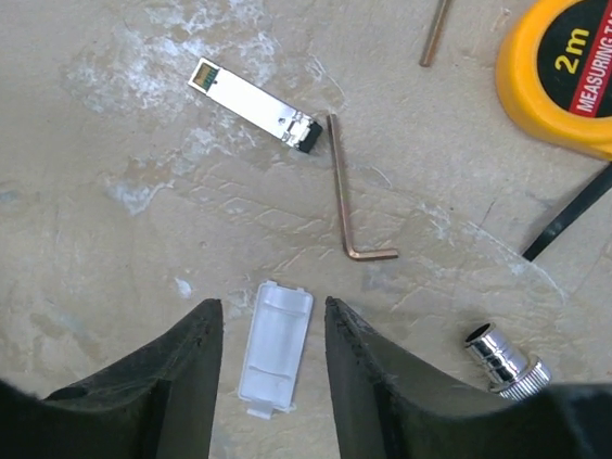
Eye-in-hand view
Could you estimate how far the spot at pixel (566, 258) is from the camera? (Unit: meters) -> 0.191 m.
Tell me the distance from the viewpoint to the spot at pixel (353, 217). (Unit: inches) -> 7.8 in.
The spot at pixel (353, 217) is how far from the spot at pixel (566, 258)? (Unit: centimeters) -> 8.5 cm.
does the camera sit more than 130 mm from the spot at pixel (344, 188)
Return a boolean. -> True
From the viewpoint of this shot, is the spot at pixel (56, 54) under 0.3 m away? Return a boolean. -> True
